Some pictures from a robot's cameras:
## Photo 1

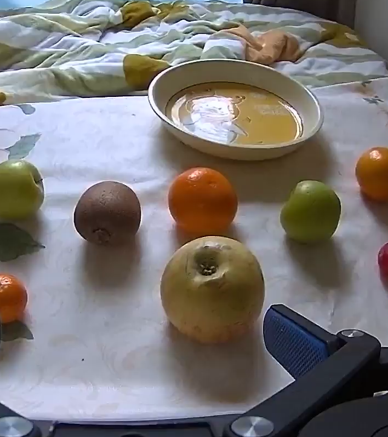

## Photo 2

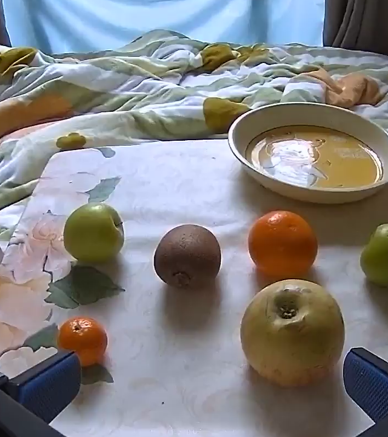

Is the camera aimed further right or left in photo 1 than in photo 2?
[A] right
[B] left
A
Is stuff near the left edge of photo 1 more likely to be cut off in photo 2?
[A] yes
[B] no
B
